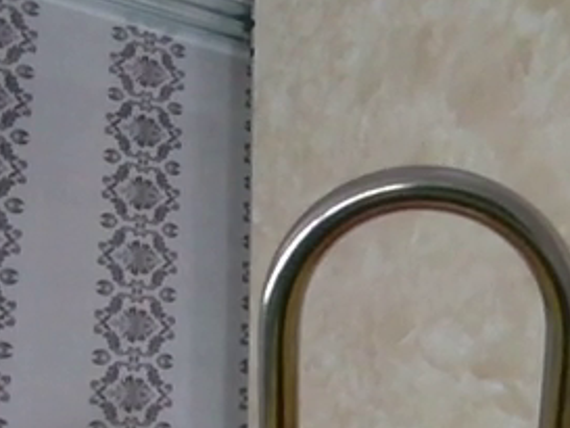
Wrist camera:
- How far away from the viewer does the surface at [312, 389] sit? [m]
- 0.58 m
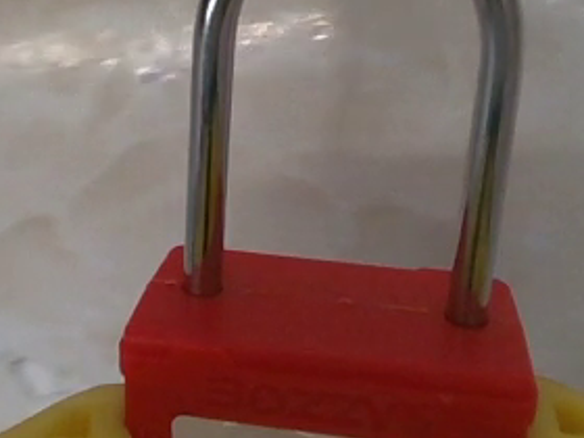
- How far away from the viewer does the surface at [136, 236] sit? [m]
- 0.14 m
